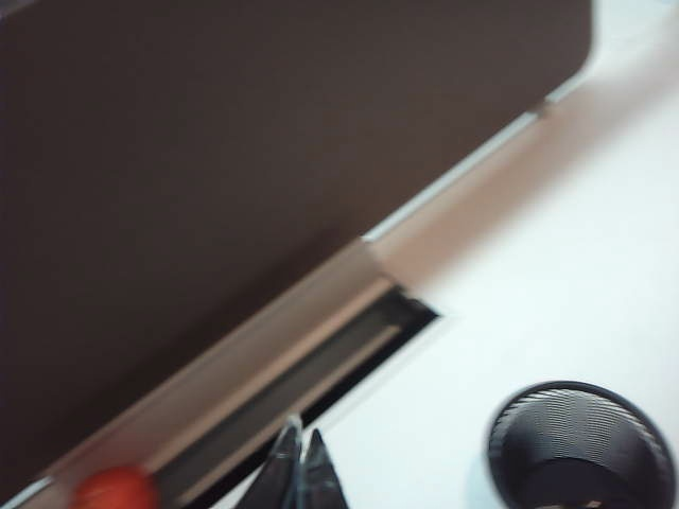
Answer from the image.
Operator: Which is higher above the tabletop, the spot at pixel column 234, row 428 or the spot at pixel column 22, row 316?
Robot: The spot at pixel column 22, row 316
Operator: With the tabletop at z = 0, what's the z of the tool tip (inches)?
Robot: Approx. 11.2 inches
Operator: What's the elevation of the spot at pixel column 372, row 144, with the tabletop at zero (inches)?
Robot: Approx. 4.9 inches
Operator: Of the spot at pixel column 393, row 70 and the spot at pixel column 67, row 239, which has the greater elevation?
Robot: The spot at pixel column 67, row 239
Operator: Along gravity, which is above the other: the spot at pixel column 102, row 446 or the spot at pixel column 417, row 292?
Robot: The spot at pixel column 102, row 446
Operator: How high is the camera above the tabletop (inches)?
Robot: Approx. 14.6 inches
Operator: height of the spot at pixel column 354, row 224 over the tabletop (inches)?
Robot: Approx. 2.0 inches
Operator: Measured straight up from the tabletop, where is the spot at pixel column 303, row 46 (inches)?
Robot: Approx. 9.5 inches
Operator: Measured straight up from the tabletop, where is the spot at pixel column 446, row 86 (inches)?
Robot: Approx. 5.1 inches
